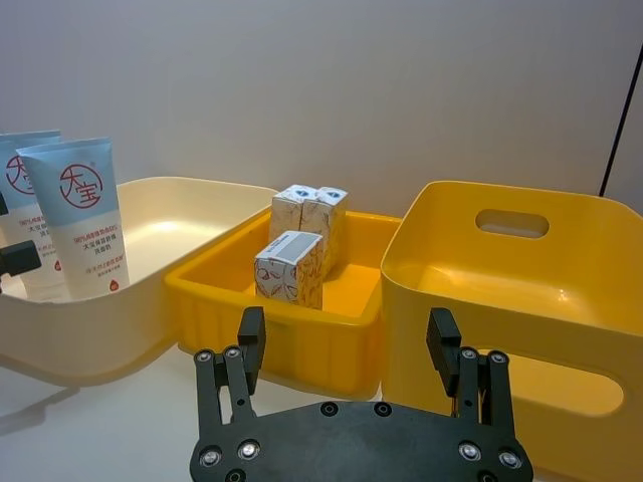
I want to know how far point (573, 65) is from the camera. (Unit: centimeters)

~39.6 cm

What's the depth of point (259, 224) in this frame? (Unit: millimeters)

~456 mm

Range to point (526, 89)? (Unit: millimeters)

~417 mm

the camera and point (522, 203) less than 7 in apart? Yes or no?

No

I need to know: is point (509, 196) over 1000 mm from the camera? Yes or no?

No

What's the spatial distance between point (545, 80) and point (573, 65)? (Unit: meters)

~0.027 m

